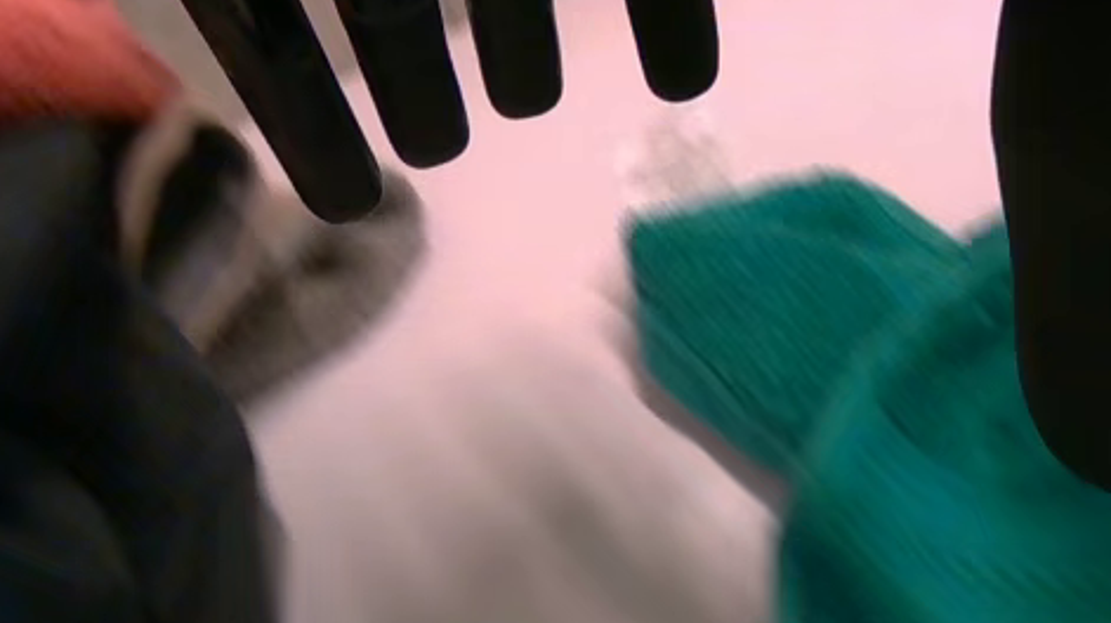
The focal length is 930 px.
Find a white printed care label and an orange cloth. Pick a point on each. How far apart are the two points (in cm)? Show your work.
White printed care label: pixel (673, 168), depth ≈ 39.2 cm
Orange cloth: pixel (22, 38), depth ≈ 23.1 cm
Gap in the image plane ≈ 16.4 cm
Depth gap = 39.2 - 23.1 = 16.1 cm
Total distance = √(gap in the image plane² + depth gap²) = √(16.4² + 16.1²) = 23.0 cm
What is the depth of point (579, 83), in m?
0.505
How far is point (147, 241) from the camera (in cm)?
26.8
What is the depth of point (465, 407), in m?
0.296
